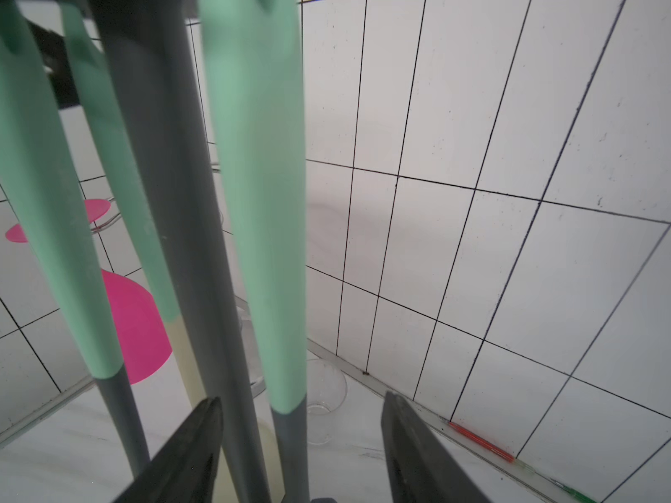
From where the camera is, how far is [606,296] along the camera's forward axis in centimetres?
27.8

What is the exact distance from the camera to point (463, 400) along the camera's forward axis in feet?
1.314

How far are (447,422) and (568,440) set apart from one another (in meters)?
0.127

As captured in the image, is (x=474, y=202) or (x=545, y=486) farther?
(x=545, y=486)

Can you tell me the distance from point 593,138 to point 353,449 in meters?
0.380

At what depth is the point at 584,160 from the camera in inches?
9.83

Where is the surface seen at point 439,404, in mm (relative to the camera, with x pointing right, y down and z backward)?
(145, 204, -424)

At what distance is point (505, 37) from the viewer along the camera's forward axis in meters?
0.244

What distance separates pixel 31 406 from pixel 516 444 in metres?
0.714

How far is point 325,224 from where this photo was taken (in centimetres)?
40.9

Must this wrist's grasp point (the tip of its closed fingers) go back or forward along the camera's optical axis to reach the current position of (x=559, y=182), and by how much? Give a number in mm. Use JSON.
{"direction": "forward", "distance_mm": 169}

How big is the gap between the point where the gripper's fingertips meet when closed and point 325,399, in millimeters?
355

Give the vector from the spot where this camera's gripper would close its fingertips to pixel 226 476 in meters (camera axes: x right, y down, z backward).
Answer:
(-0.046, 0.060, -0.047)

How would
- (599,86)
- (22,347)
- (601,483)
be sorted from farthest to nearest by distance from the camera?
(22,347)
(601,483)
(599,86)

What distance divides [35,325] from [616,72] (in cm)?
70.2

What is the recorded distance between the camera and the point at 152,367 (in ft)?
0.924

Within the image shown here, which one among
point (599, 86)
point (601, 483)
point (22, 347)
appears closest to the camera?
point (599, 86)

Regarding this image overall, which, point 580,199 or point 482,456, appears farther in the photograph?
point 482,456

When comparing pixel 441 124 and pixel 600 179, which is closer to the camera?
pixel 600 179

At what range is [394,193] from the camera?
13.43 inches

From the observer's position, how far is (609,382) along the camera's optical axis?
299 mm

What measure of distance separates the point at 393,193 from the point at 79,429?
51.0 centimetres

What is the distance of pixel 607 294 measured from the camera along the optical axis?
0.276m

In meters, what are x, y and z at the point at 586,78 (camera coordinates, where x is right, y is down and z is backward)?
(0.181, -0.118, -0.232)

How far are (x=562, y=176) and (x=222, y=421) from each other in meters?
0.304

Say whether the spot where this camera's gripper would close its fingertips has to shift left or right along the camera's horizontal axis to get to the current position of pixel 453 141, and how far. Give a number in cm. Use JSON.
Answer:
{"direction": "right", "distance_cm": 12.4}

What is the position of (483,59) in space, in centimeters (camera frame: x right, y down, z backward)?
(12.2, -15.1, -25.5)
